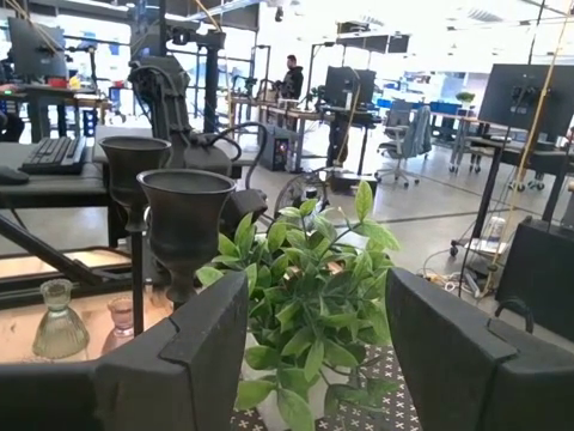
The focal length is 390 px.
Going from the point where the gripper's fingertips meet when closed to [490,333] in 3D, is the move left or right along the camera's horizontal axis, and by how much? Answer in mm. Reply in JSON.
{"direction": "right", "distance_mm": 27}

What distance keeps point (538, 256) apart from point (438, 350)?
267.4 centimetres

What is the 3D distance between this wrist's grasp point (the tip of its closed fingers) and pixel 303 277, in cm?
14.9

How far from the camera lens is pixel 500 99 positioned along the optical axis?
2801 mm

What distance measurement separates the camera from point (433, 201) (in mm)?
4612

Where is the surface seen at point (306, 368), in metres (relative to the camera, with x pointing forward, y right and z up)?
(0.220, 0.011, -0.086)

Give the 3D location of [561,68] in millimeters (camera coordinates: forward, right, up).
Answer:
(2329, 1640, 875)

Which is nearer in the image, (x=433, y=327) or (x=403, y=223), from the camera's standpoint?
(x=433, y=327)

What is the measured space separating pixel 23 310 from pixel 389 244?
59.5 cm

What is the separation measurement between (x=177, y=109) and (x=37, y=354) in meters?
0.385

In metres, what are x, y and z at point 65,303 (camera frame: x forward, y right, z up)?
(0.522, -0.302, -0.120)

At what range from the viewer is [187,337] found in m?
0.065

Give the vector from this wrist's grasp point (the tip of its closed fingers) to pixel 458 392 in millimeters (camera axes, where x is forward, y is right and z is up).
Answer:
(-39, 22, -13)

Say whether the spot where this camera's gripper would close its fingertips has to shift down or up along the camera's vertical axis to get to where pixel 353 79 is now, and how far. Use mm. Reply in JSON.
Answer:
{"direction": "up", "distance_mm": 1697}

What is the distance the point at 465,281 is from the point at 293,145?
2901 millimetres

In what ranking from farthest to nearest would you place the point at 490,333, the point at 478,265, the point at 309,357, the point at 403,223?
the point at 403,223 > the point at 478,265 > the point at 309,357 > the point at 490,333

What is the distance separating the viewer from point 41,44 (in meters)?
3.291

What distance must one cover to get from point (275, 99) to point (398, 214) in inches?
88.51

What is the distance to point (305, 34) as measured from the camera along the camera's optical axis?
5.025 m

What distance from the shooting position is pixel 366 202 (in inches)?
9.79

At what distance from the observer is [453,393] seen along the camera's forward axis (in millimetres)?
72

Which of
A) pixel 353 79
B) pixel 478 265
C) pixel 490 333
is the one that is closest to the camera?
pixel 490 333

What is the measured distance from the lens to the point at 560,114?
2.306 m

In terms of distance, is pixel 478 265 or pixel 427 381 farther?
pixel 478 265

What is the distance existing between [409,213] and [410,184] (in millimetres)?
1249

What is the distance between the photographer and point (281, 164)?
16.583 feet

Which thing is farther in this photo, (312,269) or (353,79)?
(353,79)
